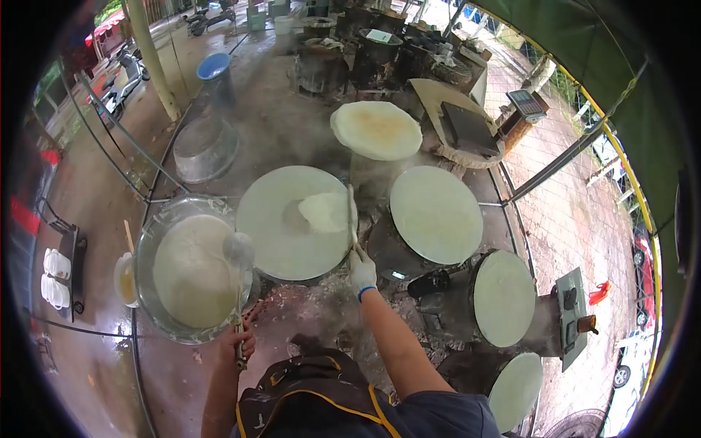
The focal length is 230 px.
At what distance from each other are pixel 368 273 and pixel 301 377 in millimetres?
307

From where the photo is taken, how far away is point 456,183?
0.78m

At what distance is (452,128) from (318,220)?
2.859 ft

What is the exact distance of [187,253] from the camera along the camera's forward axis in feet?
2.39

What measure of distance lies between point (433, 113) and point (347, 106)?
0.60 meters

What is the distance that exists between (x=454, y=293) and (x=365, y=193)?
2.518ft

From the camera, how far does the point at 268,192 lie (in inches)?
27.25

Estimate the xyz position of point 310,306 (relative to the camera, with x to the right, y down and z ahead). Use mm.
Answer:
(-269, 537, 1343)

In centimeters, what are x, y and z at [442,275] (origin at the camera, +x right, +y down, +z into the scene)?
(41.5, 24.5, 95.3)

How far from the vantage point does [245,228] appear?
0.65m

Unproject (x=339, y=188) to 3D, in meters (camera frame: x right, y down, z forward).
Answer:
(-0.044, -0.114, 0.750)

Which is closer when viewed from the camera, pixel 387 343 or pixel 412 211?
pixel 387 343

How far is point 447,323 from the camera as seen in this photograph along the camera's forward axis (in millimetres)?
846

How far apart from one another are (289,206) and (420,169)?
0.49 metres

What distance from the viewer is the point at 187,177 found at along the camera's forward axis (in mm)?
1194

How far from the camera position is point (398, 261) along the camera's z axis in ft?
3.43

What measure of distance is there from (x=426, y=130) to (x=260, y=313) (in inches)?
65.21

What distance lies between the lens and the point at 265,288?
1.33 meters

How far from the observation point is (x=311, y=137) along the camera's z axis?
6.594 feet
